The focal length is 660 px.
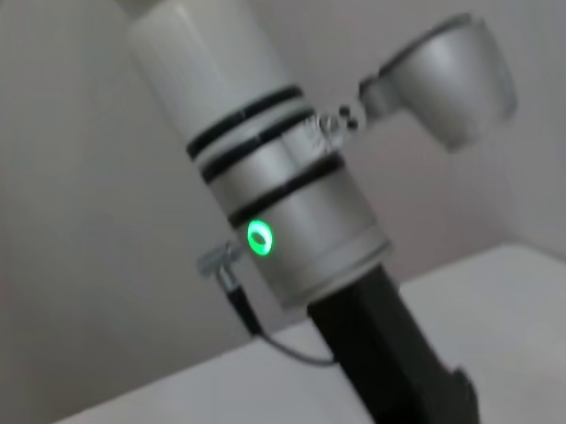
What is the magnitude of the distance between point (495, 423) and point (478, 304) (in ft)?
0.569

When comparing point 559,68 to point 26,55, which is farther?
point 26,55

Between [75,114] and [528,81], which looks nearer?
[528,81]

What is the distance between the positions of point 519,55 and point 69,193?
75.7 centimetres

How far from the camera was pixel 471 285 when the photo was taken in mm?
672

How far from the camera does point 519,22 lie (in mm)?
605

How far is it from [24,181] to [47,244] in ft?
0.380

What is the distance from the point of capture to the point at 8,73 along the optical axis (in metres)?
1.024

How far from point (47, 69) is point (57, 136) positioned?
0.105 m

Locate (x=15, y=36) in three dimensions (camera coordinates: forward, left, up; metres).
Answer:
(0.997, 0.392, 0.258)

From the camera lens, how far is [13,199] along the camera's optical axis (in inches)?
44.14

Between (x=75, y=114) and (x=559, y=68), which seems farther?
(x=75, y=114)

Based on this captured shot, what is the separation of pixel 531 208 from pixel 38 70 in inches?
29.03

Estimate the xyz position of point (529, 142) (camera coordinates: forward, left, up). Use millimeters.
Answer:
(660, -246, 69)

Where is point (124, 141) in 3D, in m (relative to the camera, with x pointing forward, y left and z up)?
(1.049, 0.249, 0.110)

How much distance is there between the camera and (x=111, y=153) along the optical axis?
106.0 centimetres

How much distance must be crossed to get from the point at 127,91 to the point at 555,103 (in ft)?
2.095

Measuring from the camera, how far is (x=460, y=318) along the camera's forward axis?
0.621 meters

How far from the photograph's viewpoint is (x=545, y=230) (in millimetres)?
692

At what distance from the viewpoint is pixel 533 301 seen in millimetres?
616

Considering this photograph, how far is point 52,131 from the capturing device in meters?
1.060
